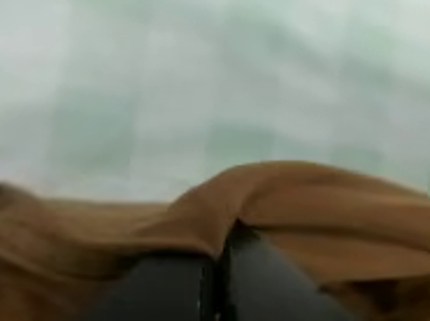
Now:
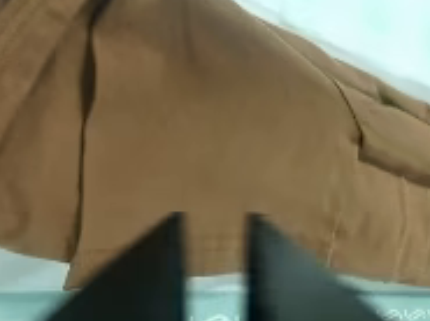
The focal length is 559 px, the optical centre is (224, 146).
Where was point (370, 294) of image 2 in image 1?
out of view
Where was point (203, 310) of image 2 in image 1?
out of view
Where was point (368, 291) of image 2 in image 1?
out of view
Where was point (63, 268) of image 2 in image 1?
out of view
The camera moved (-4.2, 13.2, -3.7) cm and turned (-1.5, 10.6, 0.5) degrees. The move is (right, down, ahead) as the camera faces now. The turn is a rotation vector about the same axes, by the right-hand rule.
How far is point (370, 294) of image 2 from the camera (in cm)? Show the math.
In image 1: out of view, so can't triangulate
Depth by eye ≈ 42.4 cm
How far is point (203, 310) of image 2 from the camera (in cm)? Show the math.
In image 1: out of view, so can't triangulate
Depth by eye ≈ 33.2 cm
